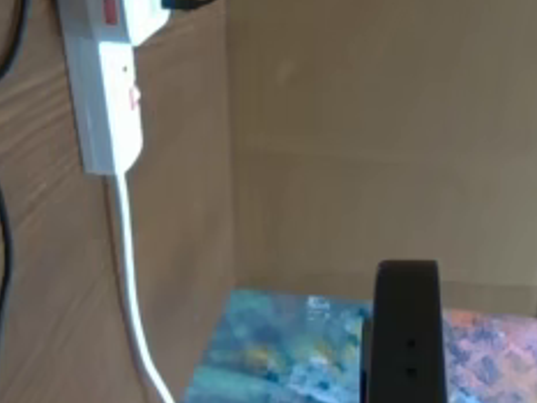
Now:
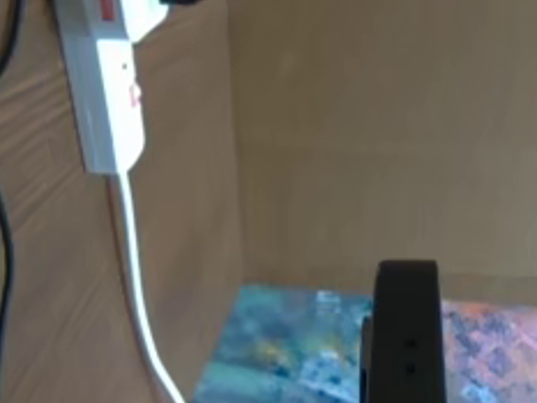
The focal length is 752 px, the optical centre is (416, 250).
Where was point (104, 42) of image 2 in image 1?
[106, 45]
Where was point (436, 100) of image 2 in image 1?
[431, 109]
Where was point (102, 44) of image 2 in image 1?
[104, 47]
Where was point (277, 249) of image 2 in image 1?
[270, 254]
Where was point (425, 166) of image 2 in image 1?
[418, 175]
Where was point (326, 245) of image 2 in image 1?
[318, 250]
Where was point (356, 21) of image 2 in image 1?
[353, 30]
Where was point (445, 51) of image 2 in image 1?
[441, 62]
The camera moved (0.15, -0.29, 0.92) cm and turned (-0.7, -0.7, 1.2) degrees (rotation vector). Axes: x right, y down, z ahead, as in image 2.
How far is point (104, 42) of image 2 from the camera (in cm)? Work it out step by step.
In image 1: (106, 45)
Lens distortion: small
With the camera's turn undone = (106, 45) rotated by (0.7, 0.7, -1.2) degrees = (111, 43)
Shift in x = 111 - 104 = 7 px, too small to triangulate
Depth by eye ≈ 48.9 cm
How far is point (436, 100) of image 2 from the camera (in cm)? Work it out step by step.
In image 1: (431, 109)
Lens distortion: small
With the camera's turn undone = (431, 109) rotated by (0.7, 0.7, -1.2) degrees = (437, 99)
Shift in x = 437 - 436 = 1 px, too small to triangulate
Depth by eye ≈ 92.0 cm
